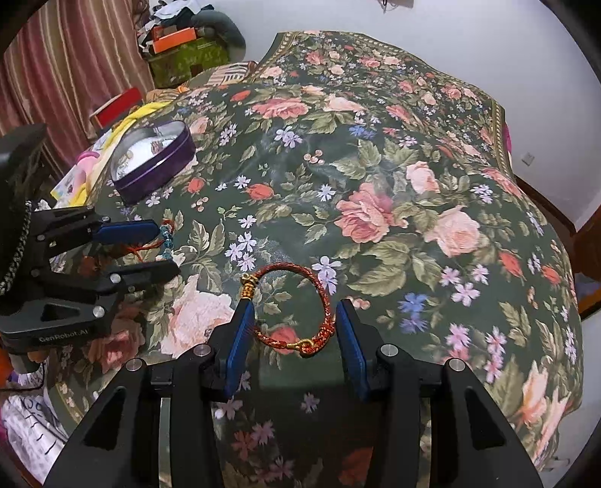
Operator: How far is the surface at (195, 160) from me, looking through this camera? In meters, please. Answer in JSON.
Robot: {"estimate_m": 0.221}
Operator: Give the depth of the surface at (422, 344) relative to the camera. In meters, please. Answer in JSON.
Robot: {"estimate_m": 0.090}
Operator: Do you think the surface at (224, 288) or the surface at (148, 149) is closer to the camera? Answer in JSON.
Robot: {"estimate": "surface at (224, 288)"}
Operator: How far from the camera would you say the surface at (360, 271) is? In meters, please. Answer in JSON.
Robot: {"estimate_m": 0.144}
